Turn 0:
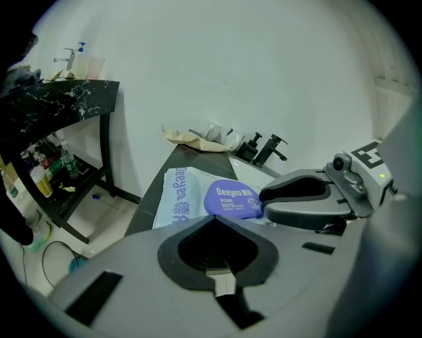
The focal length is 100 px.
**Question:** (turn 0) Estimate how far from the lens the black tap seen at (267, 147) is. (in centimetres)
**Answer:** 47.1

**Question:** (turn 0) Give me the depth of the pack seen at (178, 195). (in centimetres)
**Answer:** 11.1

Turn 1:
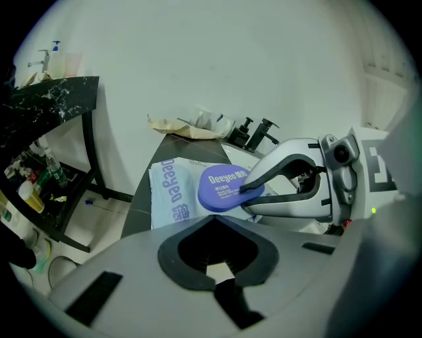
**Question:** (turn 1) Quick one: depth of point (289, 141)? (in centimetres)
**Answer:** 9.9

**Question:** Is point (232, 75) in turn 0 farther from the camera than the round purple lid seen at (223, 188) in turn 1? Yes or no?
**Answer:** yes

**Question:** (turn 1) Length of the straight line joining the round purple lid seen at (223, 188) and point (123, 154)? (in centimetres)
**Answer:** 59.9

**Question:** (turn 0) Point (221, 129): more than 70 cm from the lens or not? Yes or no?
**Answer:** no

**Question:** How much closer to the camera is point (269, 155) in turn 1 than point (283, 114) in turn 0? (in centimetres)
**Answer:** 31.5

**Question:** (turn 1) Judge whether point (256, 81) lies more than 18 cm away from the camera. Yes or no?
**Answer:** yes

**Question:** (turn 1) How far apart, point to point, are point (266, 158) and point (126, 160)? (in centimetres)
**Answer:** 65.6

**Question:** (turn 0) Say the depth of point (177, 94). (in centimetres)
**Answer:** 35.6

